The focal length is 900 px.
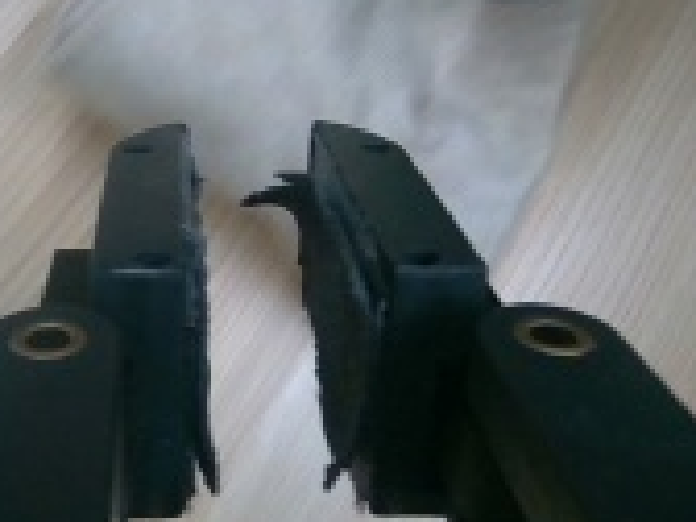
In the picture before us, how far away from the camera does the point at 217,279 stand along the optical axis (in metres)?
0.167

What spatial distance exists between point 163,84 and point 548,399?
2.96 inches

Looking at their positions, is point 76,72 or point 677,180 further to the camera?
point 677,180

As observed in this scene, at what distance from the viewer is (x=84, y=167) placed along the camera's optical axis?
0.527ft

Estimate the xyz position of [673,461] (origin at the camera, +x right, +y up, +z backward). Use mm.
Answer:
(22, -14, -67)

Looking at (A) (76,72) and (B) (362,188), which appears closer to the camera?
(B) (362,188)

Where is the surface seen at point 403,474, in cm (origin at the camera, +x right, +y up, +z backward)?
(0.5, -2.0, -8.8)

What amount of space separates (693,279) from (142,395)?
0.150 metres

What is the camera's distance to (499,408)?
76 mm

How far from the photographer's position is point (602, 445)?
0.068 m

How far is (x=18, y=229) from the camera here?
0.510ft

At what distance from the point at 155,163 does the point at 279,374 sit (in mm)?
81

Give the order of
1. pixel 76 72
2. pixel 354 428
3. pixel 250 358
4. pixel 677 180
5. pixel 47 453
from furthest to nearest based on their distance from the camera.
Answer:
pixel 677 180, pixel 250 358, pixel 76 72, pixel 354 428, pixel 47 453

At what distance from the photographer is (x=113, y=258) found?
0.081 meters

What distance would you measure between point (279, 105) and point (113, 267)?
0.178 feet

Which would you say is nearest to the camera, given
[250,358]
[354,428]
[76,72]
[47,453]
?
[47,453]

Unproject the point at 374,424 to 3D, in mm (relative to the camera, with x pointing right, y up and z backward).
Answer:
(2, -15, -86)

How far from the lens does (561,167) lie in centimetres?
19.4

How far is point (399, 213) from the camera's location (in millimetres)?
92

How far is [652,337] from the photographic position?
0.646 feet

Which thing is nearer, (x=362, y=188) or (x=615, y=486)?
(x=615, y=486)
